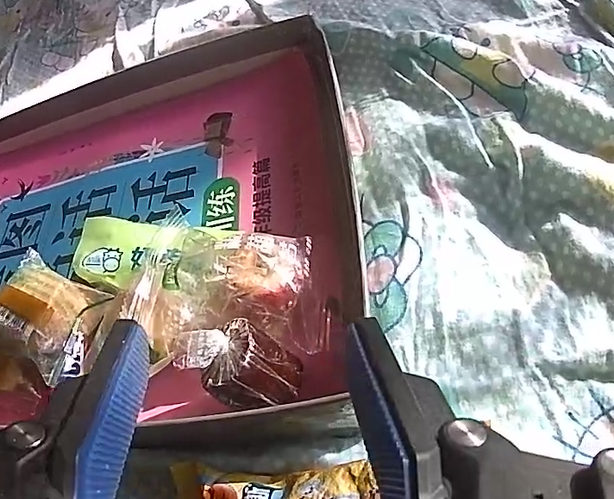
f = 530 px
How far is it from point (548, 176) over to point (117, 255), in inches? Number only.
7.6
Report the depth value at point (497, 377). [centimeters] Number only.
18.2
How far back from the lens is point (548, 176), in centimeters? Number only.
21.7
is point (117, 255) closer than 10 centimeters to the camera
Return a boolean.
false
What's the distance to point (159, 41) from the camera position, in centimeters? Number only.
38.4
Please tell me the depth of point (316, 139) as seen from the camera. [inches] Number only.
10.4
